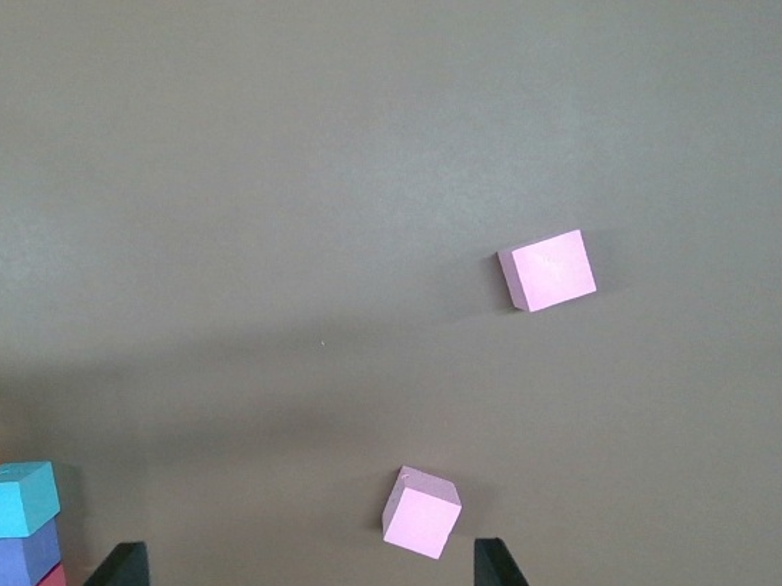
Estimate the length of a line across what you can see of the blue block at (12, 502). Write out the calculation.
Real size ≈ 8.0 cm
Endpoints: (5, 465), (20, 536)
Size in the image = √((20 - 5)² + (536 - 465)²) = 73 px
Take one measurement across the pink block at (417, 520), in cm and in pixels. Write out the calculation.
Real size ≈ 7.6 cm
Endpoints: (408, 548), (434, 477)
Size in the image = √((434 - 408)² + (548 - 477)²) = 76 px
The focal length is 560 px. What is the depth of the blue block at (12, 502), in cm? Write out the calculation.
Distance = focal length × real size / size in the image = 560 × 8.0 / 73 = 61.4 cm
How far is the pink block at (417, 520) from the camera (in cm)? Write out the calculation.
Distance = focal length × real size / size in the image = 560 × 7.6 / 76 = 56.0 cm
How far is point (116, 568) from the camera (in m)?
0.13
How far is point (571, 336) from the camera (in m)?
0.56
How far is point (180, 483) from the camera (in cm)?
61.3
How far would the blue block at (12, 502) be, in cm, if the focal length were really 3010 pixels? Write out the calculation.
Distance = focal length × real size / size in the image = 3010 × 8.0 / 73 = 329.9 cm
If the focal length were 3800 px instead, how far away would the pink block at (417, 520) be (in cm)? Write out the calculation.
Distance = focal length × real size / size in the image = 3800 × 7.6 / 76 = 380.0 cm
